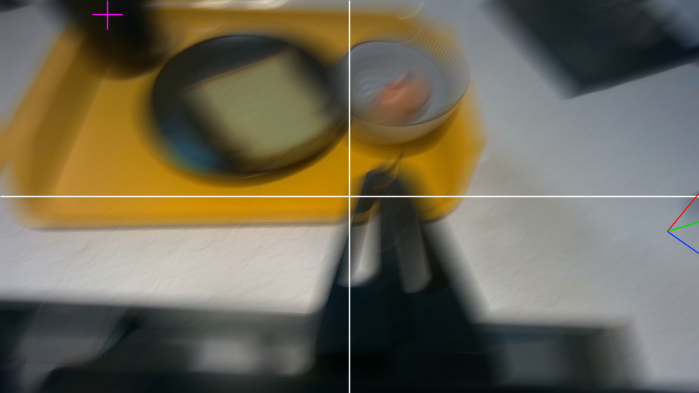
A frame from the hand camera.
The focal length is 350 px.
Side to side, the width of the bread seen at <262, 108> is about 102 mm.
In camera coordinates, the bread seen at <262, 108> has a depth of 339 mm.
